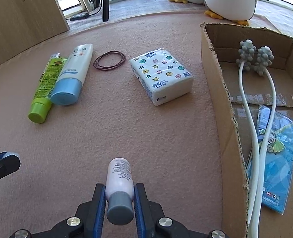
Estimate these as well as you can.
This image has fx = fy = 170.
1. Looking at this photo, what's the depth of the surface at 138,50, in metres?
0.28
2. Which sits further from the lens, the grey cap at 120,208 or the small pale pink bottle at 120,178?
small pale pink bottle
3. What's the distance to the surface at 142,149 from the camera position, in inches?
7
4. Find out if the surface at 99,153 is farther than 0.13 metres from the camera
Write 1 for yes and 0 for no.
1
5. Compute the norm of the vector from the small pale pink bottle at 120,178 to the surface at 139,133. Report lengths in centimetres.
9
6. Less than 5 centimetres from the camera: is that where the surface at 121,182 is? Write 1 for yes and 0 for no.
0
